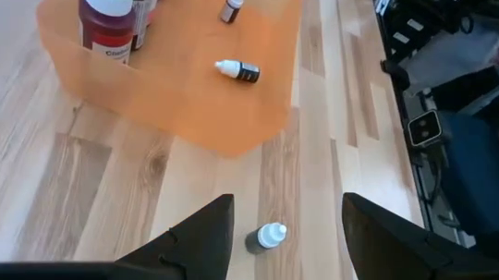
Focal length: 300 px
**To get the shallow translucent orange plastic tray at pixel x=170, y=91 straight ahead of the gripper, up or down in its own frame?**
Move the gripper up.

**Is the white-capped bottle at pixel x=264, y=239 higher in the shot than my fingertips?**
No.

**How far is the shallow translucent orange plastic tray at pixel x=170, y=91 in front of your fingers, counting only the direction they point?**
Estimated 12.0 centimetres.

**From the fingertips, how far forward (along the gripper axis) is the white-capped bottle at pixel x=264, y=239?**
That'd be 9.8 centimetres.

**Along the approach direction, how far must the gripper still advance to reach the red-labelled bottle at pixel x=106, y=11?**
The red-labelled bottle at pixel x=106, y=11: 10.8 centimetres.

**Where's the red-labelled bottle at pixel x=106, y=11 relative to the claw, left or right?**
The answer is left.

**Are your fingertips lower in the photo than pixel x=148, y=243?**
No.

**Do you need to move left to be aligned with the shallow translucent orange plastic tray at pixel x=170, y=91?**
Yes

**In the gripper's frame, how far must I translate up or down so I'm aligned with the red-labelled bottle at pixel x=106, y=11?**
The gripper should go 7.7 centimetres up.

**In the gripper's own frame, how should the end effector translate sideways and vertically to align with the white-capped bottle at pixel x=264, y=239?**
Move 1.0 centimetres left and 8.3 centimetres down.

